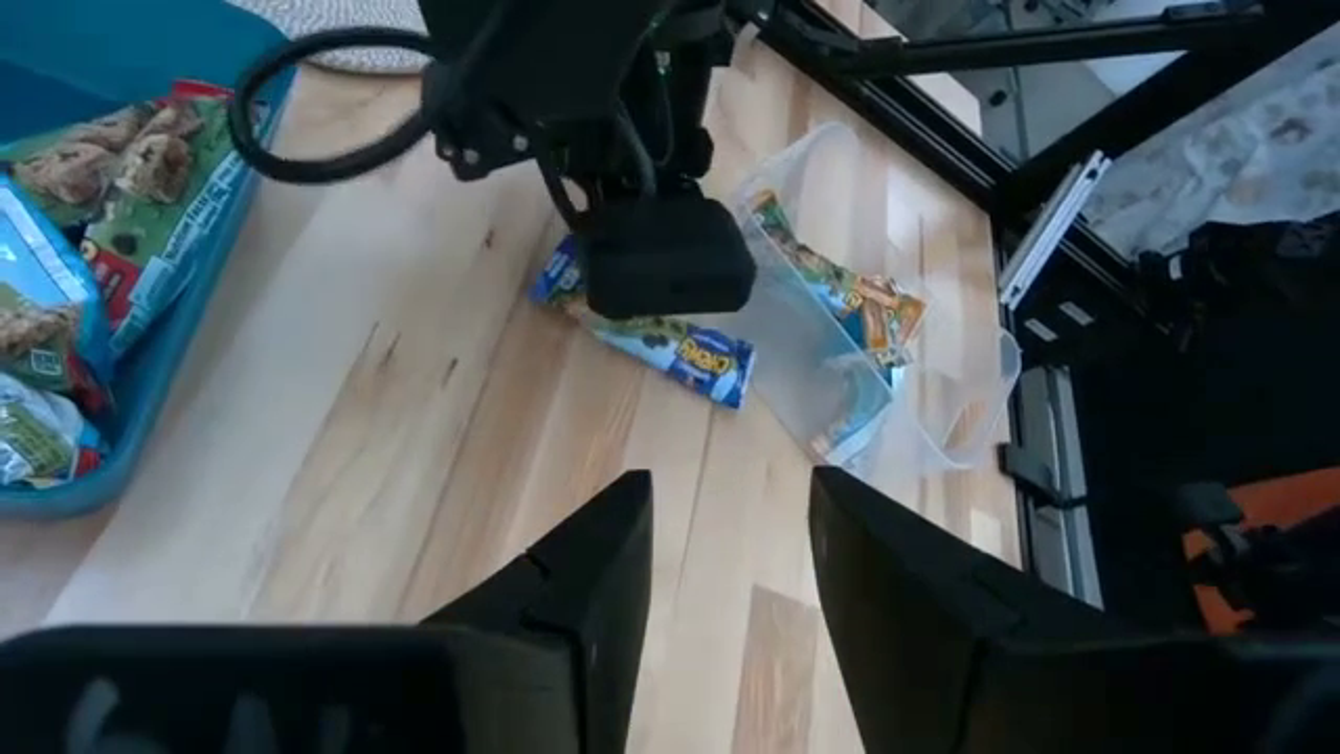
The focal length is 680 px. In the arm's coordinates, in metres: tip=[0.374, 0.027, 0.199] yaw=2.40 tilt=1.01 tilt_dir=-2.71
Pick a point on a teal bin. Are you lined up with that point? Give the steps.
Teal bin: at (95, 53)
Going straight down, the gripper lands at: (421, 668)
Gap right in the image ≈ -0.170 m
Gap up in the image ≈ 0.199 m
Image right, in the arm's axes = (cos(yaw), sin(yaw)) = (cos(2.40), sin(2.40)) = (-0.737, 0.675)
Image up, in the arm's axes = (-sin(yaw), cos(yaw)) = (-0.675, -0.737)
Move = gap right × image right + gap up × image up = -0.170 × (-0.737, 0.675) + 0.199 × (-0.675, -0.737) = (-0.009, -0.261) m
New position = tip + move = (0.374, 0.027) + (-0.009, -0.261) = (0.365, -0.234) m
Length of the move = √((-0.009)² + (-0.261)²) = 0.261 m
Lined up (within 0.02 m)? 0.261 ≥ 0.02, so no
